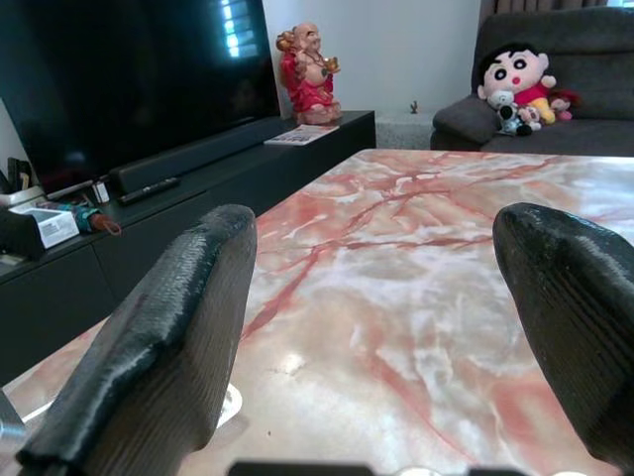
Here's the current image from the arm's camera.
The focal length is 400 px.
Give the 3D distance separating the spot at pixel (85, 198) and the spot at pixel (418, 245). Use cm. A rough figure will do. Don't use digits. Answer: one hundred nine centimetres
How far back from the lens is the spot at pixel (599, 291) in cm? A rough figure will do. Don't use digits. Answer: six centimetres
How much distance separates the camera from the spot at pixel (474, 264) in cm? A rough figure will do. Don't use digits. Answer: thirty-eight centimetres
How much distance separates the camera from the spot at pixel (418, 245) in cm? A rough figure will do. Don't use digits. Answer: forty-three centimetres
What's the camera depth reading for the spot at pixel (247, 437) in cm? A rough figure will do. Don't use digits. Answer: twenty-four centimetres
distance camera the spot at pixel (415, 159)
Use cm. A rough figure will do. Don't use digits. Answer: seventy-one centimetres
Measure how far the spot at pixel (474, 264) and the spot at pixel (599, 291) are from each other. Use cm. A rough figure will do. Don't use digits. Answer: thirty-four centimetres
